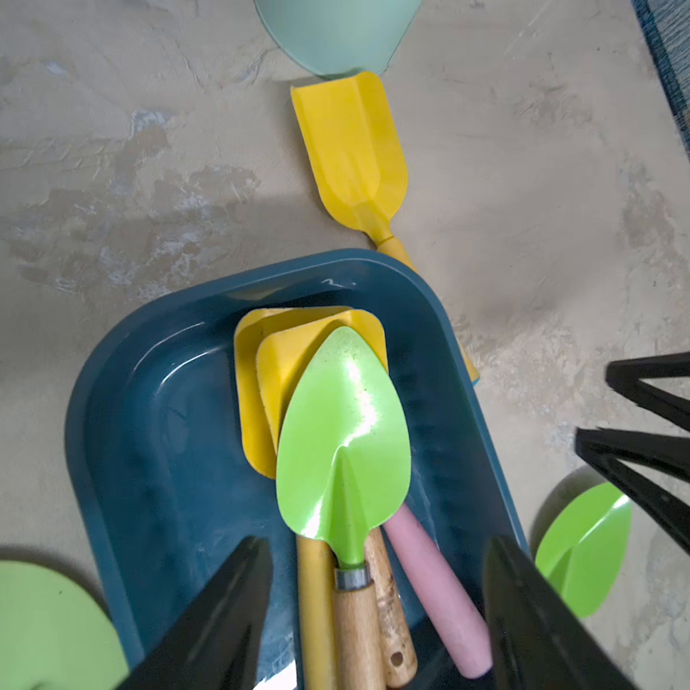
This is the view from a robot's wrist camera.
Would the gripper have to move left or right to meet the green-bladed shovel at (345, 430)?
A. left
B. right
A. left
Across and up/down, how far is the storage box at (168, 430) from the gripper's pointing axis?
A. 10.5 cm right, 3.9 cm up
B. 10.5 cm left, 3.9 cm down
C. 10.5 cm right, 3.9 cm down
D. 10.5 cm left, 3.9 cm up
B. 10.5 cm left, 3.9 cm down
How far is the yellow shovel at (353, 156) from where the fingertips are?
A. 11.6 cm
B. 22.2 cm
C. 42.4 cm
B. 22.2 cm
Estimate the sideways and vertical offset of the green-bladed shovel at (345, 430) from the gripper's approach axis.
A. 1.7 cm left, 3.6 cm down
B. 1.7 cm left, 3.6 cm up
A. 1.7 cm left, 3.6 cm down
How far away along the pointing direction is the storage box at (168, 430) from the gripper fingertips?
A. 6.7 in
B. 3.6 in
B. 3.6 in
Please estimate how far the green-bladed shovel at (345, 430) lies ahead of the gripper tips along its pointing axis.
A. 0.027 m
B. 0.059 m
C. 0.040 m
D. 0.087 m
D. 0.087 m
